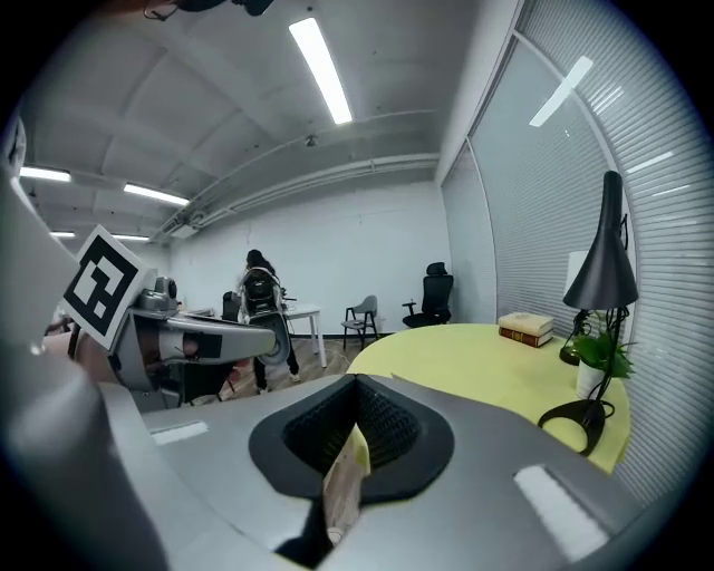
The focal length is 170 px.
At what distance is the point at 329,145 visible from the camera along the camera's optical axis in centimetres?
246.1

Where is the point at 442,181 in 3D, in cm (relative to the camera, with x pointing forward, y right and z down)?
(216.3, 130.0, -160.6)

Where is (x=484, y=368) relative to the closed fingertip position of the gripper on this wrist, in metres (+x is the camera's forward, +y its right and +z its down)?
(0.359, 0.448, 0.231)

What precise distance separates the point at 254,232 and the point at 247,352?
4.017m

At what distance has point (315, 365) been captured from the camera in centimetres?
206.6

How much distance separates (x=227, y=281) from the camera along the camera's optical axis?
11.385 feet

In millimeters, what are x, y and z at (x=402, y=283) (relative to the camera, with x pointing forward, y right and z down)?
(2718, 744, -42)

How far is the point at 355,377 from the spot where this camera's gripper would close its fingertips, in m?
0.010

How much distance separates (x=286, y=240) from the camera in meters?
3.149

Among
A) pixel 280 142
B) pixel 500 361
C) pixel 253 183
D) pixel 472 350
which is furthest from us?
pixel 253 183

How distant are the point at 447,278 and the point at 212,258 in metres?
5.290

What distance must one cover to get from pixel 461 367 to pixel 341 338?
103.50 inches

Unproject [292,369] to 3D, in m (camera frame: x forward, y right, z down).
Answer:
(1.687, -0.710, 0.923)

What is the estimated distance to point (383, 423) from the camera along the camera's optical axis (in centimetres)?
7.6

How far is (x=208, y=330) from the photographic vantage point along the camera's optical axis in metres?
0.102

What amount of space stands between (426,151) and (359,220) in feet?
5.671

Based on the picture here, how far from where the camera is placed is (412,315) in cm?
247.4

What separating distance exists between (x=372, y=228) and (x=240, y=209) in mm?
2779

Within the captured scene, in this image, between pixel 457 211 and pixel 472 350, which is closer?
pixel 472 350

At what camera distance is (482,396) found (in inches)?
13.57

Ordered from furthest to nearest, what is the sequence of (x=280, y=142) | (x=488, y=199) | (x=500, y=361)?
(x=280, y=142) → (x=488, y=199) → (x=500, y=361)

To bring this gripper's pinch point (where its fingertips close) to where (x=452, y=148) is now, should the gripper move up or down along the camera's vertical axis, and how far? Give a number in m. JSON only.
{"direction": "up", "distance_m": 1.756}

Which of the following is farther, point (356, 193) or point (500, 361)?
point (356, 193)

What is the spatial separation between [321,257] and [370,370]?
2674 mm

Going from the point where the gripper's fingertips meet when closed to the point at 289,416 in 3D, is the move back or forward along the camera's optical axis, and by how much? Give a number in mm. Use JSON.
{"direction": "back", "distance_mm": 49}

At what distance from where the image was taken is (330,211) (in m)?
2.953

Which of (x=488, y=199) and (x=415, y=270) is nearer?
(x=488, y=199)
